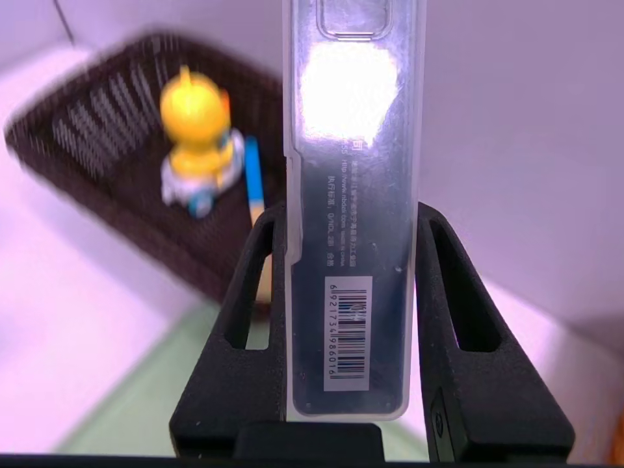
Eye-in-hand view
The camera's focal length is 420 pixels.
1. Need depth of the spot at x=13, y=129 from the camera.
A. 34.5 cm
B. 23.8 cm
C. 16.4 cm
A.
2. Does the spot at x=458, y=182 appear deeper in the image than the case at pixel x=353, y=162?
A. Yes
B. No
A.
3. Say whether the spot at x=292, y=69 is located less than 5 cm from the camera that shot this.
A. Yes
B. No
B.
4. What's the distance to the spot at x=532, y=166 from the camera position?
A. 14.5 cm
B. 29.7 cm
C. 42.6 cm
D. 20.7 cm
B.
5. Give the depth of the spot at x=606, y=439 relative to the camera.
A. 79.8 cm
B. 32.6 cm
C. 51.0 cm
B.
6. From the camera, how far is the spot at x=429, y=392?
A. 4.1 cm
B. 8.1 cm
B.
